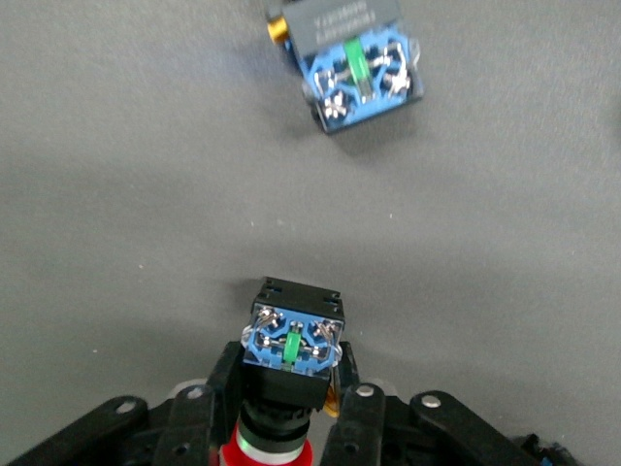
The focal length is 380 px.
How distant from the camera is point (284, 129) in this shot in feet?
0.478

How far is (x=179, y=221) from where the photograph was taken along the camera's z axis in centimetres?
15.4

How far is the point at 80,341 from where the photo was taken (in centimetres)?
16.7

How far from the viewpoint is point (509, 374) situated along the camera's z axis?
0.175m

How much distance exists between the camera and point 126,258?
0.158 meters

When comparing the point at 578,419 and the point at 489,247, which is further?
the point at 578,419

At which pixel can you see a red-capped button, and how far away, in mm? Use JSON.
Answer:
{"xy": [292, 360], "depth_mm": 133}

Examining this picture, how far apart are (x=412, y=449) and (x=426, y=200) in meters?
0.091

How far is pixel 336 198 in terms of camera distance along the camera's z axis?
15.3 centimetres

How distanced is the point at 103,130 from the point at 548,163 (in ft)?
0.581

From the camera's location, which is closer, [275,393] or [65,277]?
[275,393]

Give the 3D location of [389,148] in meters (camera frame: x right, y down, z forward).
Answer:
(0.030, -0.035, 0.148)

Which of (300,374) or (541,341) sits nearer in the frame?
(300,374)

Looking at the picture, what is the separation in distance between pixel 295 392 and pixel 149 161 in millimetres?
104

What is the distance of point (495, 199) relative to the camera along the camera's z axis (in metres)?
0.154

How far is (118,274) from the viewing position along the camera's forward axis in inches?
6.28

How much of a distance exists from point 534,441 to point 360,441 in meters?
0.145

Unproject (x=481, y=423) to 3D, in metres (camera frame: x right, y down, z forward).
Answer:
(0.045, 0.050, 0.100)
